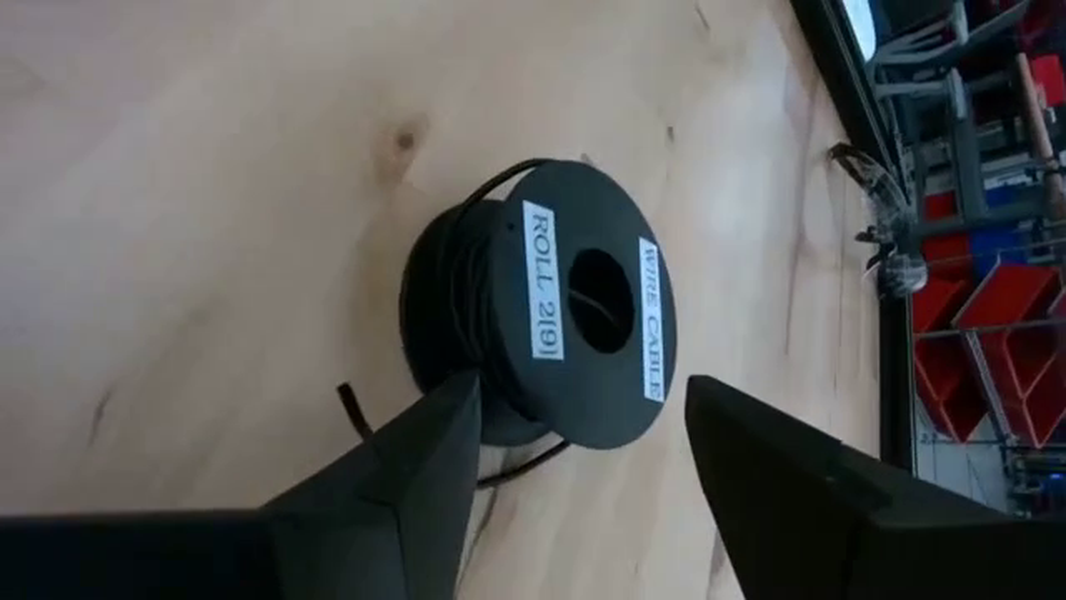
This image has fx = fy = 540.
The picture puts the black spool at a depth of 112 millimetres.
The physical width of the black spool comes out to 69 millimetres.
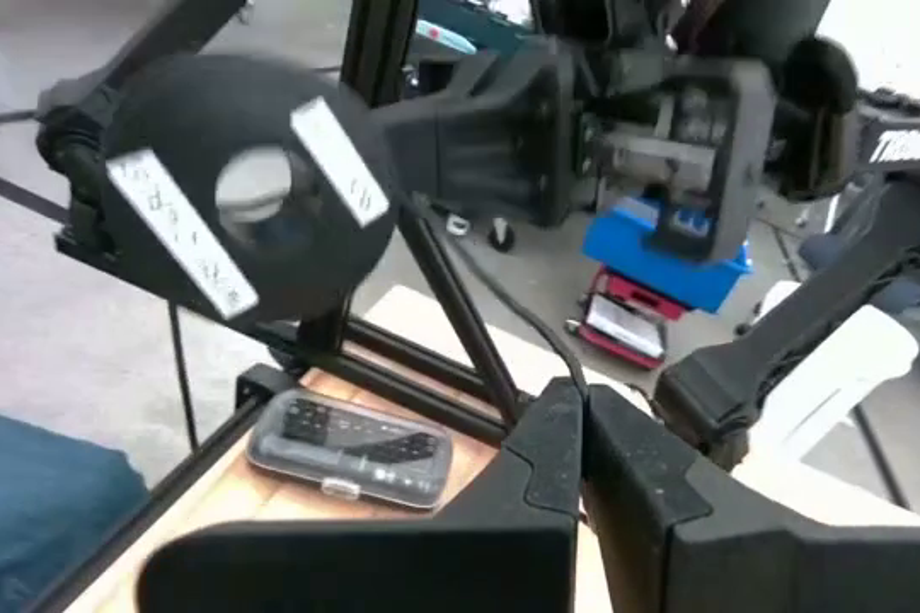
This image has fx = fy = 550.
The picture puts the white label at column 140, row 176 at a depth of 119 millimetres.
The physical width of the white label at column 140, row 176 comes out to 10 millimetres.
